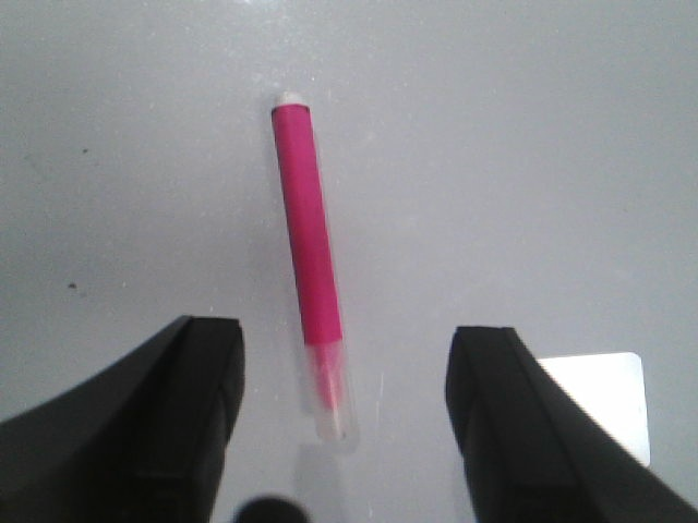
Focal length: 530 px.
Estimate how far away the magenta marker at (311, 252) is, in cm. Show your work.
True size ≈ 14.4 cm
Endpoints: (288, 92), (338, 438)
Apparent size = sqrt((338 - 288)^2 + (438 - 92)^2) = 350 px
Distance = focal length * true size / apparent size = 530 * 14.4 / 350 = 21.8 cm
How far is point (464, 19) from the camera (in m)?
0.23
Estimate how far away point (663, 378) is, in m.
0.22
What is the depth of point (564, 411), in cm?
8.6
